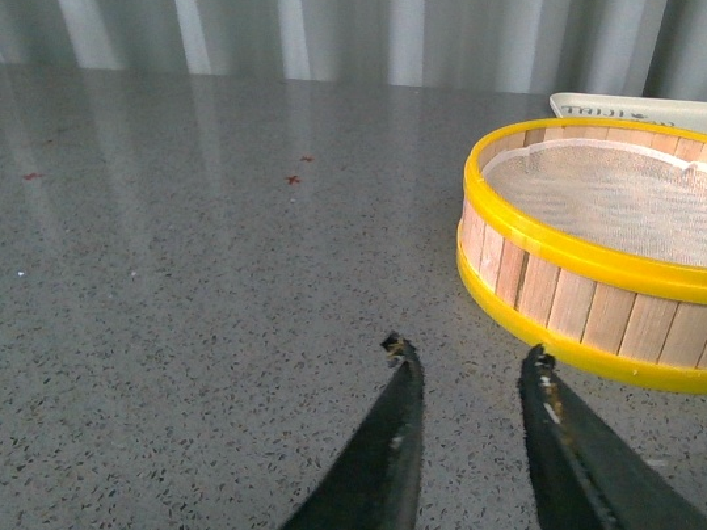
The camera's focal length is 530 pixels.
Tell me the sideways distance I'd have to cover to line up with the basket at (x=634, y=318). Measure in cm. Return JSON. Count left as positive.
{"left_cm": -8.8}

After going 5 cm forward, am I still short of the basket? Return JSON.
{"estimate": true}

